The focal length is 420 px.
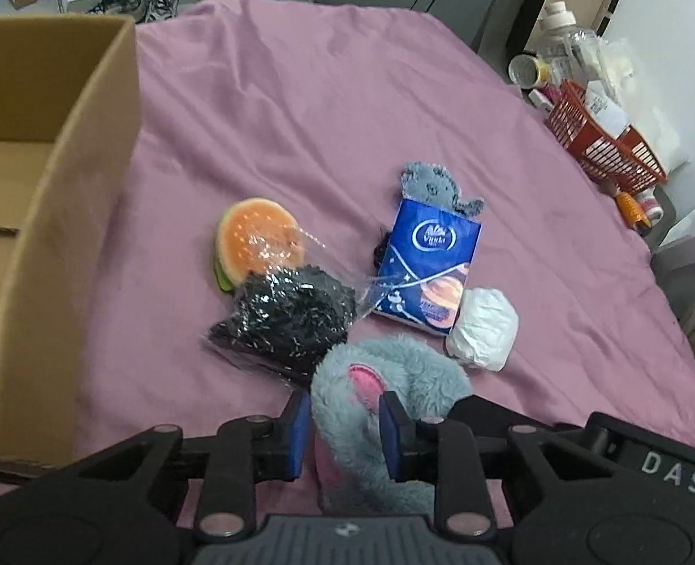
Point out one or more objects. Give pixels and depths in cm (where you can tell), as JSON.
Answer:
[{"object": "clear bag", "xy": [288, 320]}, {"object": "pink bedsheet", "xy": [294, 111], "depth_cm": 30.6}]

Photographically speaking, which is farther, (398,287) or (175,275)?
(398,287)

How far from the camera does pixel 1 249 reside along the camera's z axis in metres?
0.172

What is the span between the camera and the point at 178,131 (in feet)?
0.843

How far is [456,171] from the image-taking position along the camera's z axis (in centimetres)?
34.9

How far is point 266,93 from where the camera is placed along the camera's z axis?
0.301 m

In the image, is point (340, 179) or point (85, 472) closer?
point (85, 472)

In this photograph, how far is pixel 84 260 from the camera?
0.485 ft

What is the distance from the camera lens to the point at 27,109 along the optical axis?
17.8 cm

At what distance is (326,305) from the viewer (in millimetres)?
205

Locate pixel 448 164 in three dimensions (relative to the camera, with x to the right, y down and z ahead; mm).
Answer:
(87, -103, 349)

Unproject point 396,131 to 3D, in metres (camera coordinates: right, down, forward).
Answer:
(0.042, -0.130, 0.342)

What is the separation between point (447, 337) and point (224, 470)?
193 millimetres

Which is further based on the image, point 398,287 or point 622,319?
point 622,319

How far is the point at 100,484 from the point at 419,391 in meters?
0.113

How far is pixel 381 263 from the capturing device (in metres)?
0.249

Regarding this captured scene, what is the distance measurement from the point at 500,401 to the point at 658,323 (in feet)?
0.942
